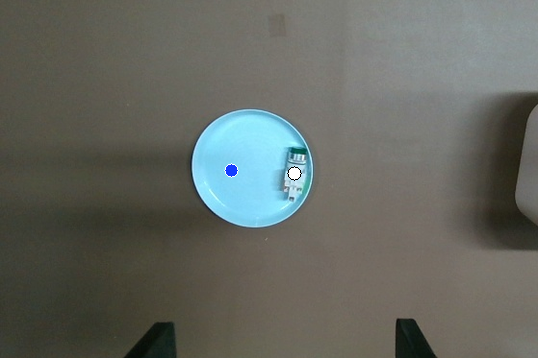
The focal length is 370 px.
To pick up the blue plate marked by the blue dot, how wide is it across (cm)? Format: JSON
{"result_cm": 18.7}
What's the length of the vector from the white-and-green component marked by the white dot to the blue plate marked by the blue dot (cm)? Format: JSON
{"result_cm": 10.5}
